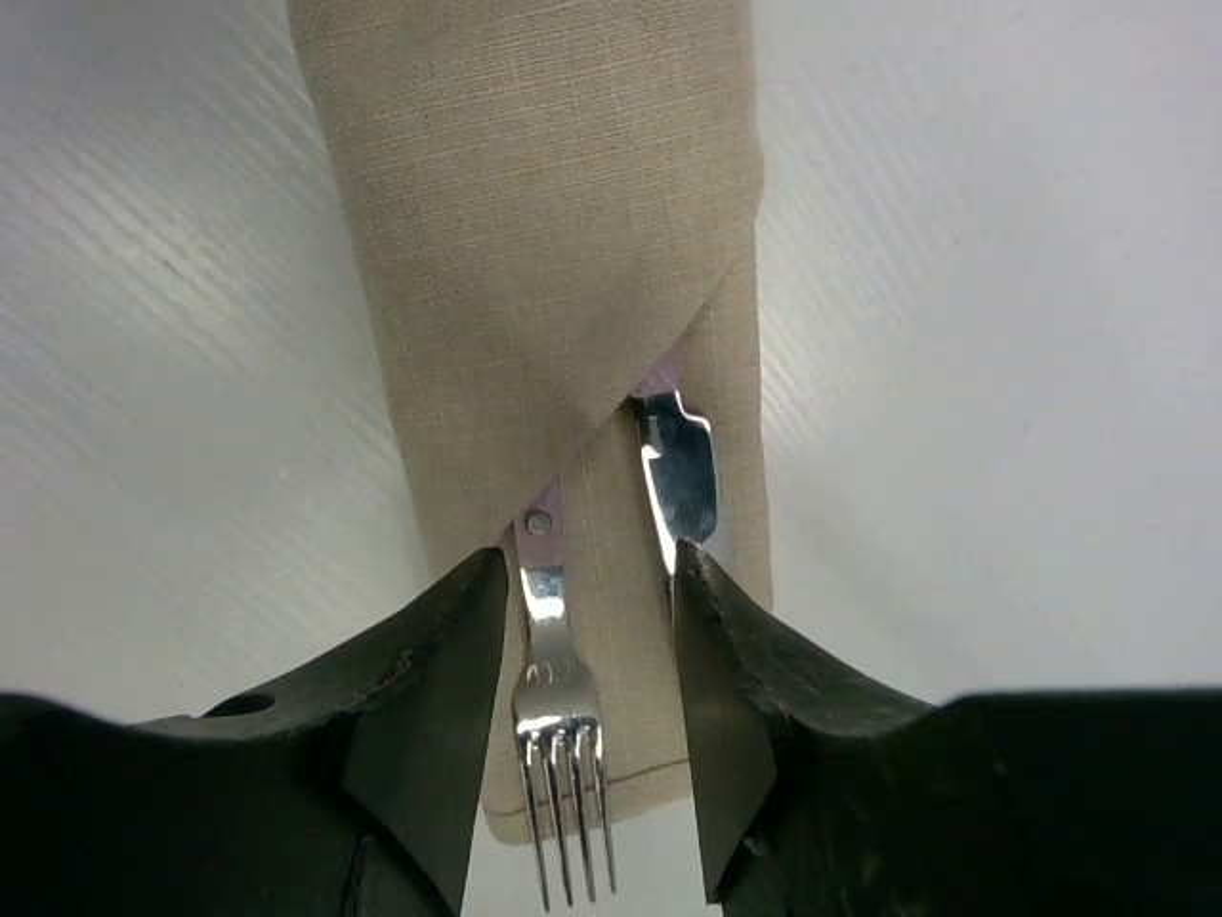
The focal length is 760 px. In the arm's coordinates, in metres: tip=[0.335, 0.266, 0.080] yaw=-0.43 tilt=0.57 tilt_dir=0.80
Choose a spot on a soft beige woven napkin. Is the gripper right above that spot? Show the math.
Soft beige woven napkin: pixel (545, 161)
Going straight down, the gripper lands at: (564, 501)
Error right in the picture ≈ -0.002 m
Error up in the picture ≈ 0.075 m
Picture right, in the arm's axes = (cos(yaw), sin(yaw)) = (cos(-0.43), sin(-0.43)) = (0.909, -0.417)
Picture up, in the arm's axes = (-sin(yaw), cos(yaw)) = (0.417, 0.909)
Move = error right × picture right + error up × picture up = -0.002 × (0.909, -0.417) + 0.075 × (0.417, 0.909) = (0.029, 0.069) m
New position = tip + move = (0.335, 0.266) + (0.029, 0.069) = (0.364, 0.335) m
Length of the move = √(0.029² + 0.069²) = 0.075 m
Lined up (within 0.02 m)? 0.075 ≥ 0.02, so no
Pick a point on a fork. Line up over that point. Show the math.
Fork: pixel (558, 717)
Going straight down, the gripper lands at: (564, 501)
Error right in the picture ≈ -0.004 m
Error up in the picture ≈ -0.062 m
Picture right, in the arm's axes = (cos(yaw), sin(yaw)) = (cos(-0.43), sin(-0.43)) = (0.909, -0.417)
Picture up, in the arm's axes = (-sin(yaw), cos(yaw)) = (0.417, 0.909)
Move = error right × picture right + error up × picture up = -0.004 × (0.909, -0.417) + (-0.062) × (0.417, 0.909) = (-0.029, -0.055) m
New position = tip + move = (0.335, 0.266) + (-0.029, -0.055) = (0.306, 0.211) m
Length of the move = √((-0.029)² + (-0.055)²) = 0.062 m
Lined up before moving (within 0.02 m)? 0.062 ≥ 0.02, so no
